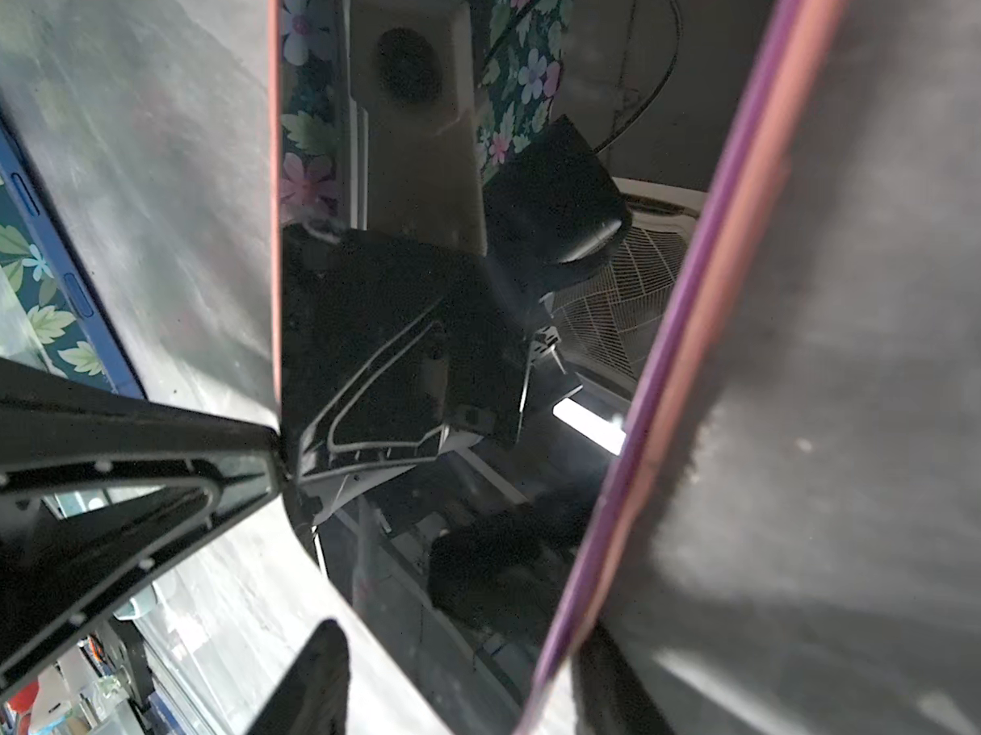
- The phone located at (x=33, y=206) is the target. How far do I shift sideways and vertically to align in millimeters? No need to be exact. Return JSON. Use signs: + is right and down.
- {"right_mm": -151, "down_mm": -39}
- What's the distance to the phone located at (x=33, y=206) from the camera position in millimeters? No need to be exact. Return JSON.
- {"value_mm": 199}
